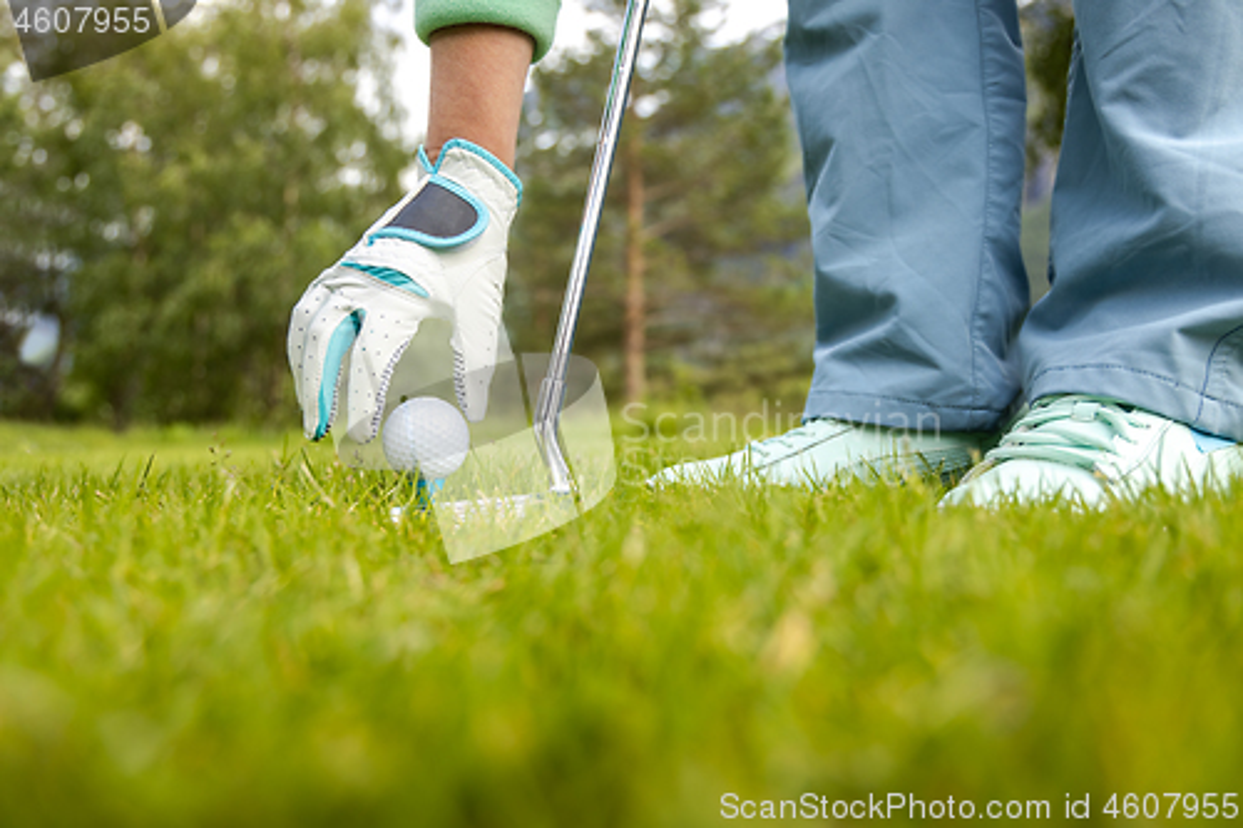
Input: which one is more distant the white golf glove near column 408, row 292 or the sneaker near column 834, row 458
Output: sneaker
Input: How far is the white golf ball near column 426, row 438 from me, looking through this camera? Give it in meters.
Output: 0.543
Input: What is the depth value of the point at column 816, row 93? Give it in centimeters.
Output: 68.6
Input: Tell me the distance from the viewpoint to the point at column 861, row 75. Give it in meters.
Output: 0.659
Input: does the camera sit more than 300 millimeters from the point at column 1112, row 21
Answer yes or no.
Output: Yes.
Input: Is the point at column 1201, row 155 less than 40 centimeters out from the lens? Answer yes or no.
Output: No.
